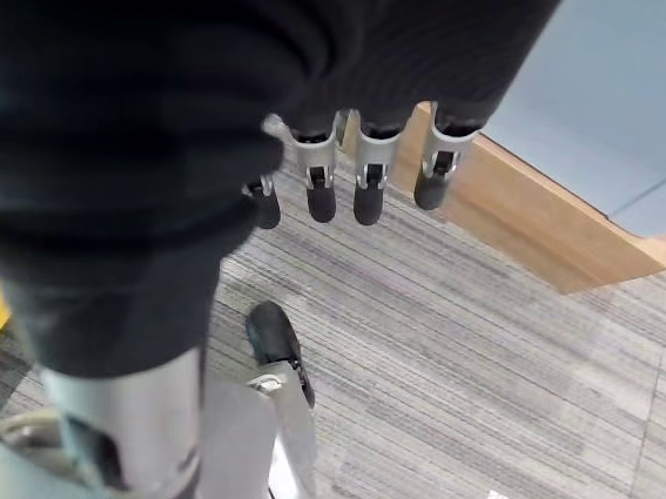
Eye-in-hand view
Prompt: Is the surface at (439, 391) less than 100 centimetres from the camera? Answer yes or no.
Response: yes

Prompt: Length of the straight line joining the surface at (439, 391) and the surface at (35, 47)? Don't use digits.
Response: sixty-one centimetres

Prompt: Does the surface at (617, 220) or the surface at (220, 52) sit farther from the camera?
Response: the surface at (617, 220)

